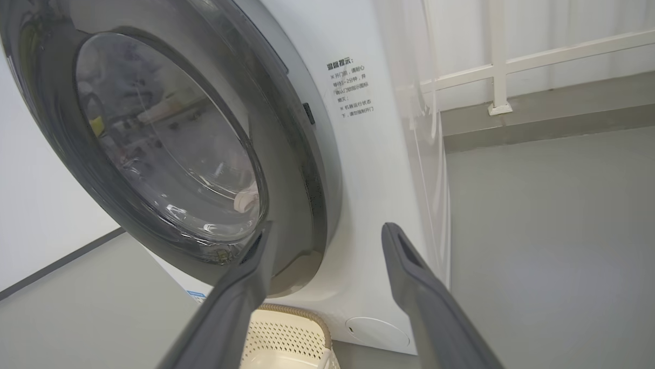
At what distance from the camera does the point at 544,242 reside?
54.2 centimetres

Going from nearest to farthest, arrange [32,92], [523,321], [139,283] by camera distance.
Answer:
1. [32,92]
2. [523,321]
3. [139,283]

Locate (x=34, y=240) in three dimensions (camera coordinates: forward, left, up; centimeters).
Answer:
(121.3, 147.8, -28.4)

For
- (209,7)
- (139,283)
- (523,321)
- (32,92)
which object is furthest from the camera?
(139,283)

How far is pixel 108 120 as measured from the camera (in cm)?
36.7

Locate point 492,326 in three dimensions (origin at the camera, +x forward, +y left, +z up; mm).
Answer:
(445, -282, -243)

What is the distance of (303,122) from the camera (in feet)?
0.662

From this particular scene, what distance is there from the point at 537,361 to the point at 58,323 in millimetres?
1445

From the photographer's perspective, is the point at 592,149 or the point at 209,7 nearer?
the point at 209,7

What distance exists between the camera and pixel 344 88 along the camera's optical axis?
216 mm

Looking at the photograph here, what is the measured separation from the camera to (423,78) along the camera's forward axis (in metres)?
0.358

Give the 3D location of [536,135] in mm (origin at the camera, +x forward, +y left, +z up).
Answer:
(807, -644, 152)

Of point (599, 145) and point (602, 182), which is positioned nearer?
point (602, 182)

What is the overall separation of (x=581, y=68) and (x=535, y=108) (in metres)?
0.208

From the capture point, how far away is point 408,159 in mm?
236

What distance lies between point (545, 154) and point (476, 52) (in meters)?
0.380

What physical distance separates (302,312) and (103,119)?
0.433m

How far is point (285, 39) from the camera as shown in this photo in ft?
0.693

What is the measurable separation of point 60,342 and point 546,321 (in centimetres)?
135.0

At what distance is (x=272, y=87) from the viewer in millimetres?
190

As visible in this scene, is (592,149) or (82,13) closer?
(82,13)

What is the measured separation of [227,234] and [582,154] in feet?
3.030

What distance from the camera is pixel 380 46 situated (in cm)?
19.2
